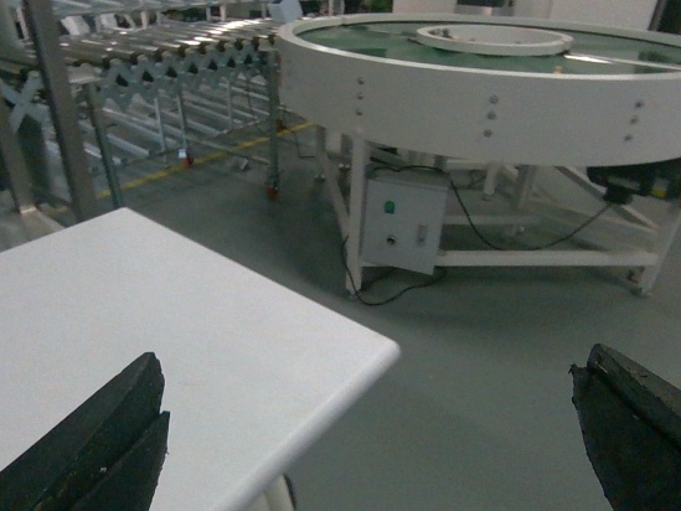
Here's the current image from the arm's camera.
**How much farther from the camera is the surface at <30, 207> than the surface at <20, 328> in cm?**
~72.3 cm

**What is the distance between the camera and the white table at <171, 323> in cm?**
~51.5 cm

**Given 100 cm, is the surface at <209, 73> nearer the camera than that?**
no

